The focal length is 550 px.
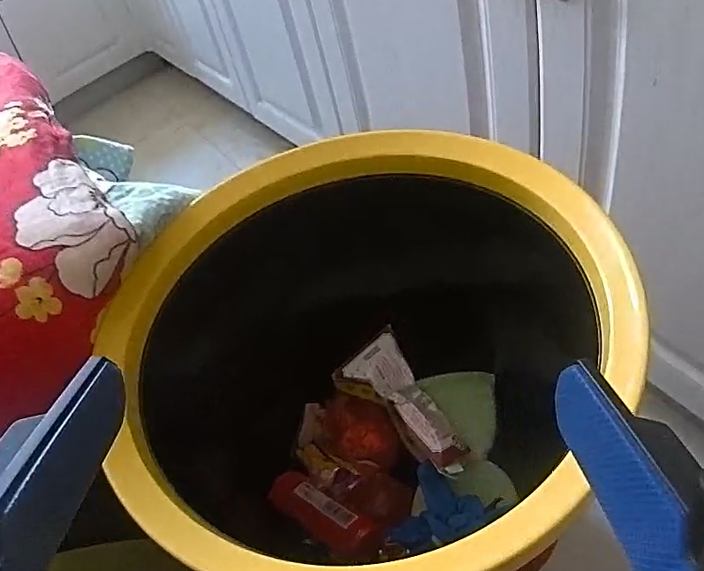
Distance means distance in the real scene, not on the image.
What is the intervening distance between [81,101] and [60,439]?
1914mm

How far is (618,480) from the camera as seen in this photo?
3.36 inches

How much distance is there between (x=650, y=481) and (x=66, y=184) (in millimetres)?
319

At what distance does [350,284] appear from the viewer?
1.309 feet

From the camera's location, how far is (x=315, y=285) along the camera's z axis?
39.2 cm

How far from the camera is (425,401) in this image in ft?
1.287

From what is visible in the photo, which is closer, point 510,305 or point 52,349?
point 52,349

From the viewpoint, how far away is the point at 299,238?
0.364 m

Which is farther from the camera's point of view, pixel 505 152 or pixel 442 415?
pixel 442 415

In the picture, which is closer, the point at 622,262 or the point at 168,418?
the point at 622,262

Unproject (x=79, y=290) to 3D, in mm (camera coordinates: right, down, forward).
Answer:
(-138, 6, 251)

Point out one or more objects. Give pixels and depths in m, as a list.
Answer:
- red tube [336,511]: 0.343 m

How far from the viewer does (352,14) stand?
646mm

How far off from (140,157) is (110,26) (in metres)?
0.608

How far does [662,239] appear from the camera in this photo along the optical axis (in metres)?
0.458

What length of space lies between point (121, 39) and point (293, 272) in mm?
1679

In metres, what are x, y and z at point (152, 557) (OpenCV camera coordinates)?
(-0.116, 0.166, 0.279)

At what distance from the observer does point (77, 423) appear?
3.71 inches
